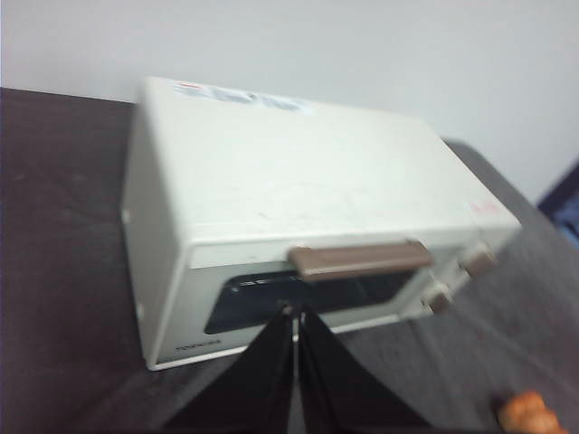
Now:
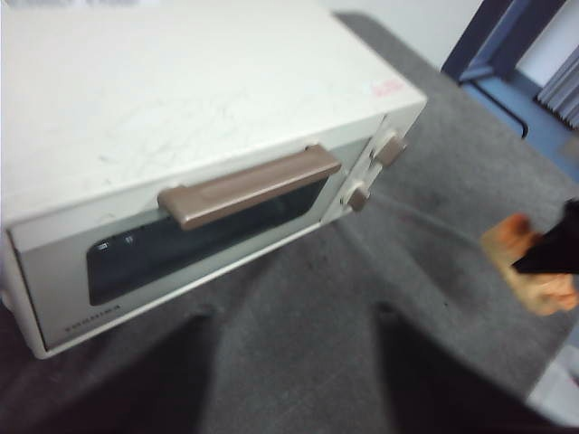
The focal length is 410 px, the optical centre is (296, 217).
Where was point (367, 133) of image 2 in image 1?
[461, 241]
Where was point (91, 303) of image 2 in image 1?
[205, 330]
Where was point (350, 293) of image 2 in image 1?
[417, 393]
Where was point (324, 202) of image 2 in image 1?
[404, 298]
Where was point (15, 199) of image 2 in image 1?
[202, 229]
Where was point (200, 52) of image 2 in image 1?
[335, 153]
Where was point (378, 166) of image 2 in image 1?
[464, 275]
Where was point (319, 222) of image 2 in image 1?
[397, 316]
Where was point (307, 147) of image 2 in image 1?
[407, 241]
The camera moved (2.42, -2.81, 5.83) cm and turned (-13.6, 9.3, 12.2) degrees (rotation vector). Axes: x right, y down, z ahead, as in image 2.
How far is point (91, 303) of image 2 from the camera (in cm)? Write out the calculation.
In image 1: (205, 330)
Lens distortion: small
Without the rotation = (205, 330) rotated by (13.6, -9.3, -12.2) degrees = (154, 257)
Shift in x = 154 - 91 = 63 px
Pixels from centre = 154 - 296 = -142 px
Depth = (focal length × move right - pixels from centre × move ahead) / shift = (410 × 2.42 - (-142) × 5.83) / 63 = (992.2 - (-827.86)) / 63 = 1820.06 / 63 = 28.9 cm
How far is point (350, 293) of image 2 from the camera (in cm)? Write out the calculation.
In image 1: (417, 393)
Lens distortion: small
Without the rotation = (417, 393) rotated by (13.6, -9.3, -12.2) degrees = (364, 263)
Shift in y = 263 - 293 = -30 px
Pixels from centre = 263 - 217 = 46 px
Depth = (focal length × move down - pixels from centre × move ahead) / shift = (410 × (-2.81) - 46 × 5.83) / (-30) = (-1152.1 - 268.18) / (-30) = -1420.28 / (-30) = 47.3 cm
